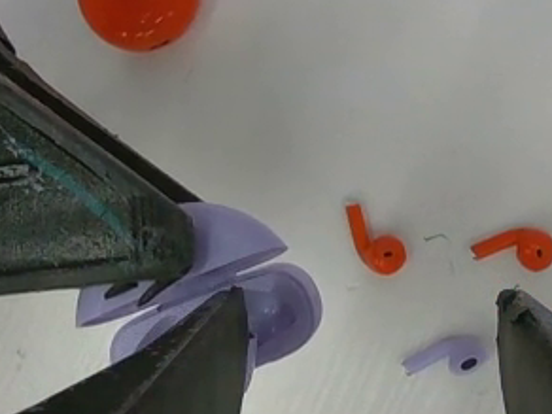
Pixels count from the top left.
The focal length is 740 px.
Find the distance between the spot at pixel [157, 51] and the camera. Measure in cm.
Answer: 32cm
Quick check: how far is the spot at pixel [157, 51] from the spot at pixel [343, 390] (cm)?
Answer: 16cm
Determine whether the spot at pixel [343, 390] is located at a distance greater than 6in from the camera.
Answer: yes
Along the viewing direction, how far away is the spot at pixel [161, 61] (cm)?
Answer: 32cm
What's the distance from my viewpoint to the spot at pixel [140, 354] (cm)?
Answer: 11cm
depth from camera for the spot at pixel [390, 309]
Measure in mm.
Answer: 289mm
